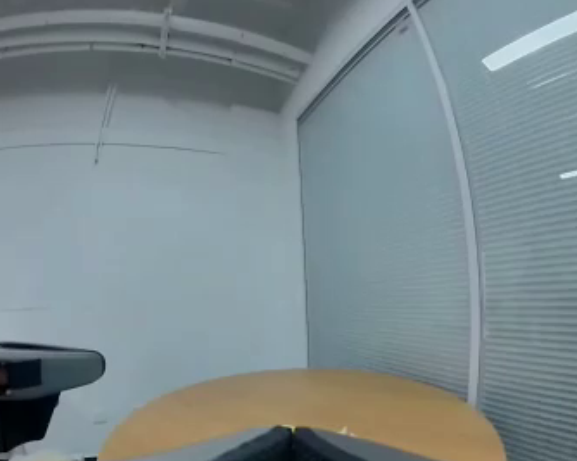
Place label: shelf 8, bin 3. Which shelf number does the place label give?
The label gives shelf 8.
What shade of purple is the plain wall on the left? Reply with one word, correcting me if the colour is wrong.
White
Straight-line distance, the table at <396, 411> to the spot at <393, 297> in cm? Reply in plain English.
The direct distance between the table at <396, 411> and the spot at <393, 297> works out to 54.7 cm.
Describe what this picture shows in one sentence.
A wooden table with a rounded edge stands in a room with a plain pale wall and glass panels with blinds, with parts of dark equipment visible at the edges.
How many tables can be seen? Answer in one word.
One
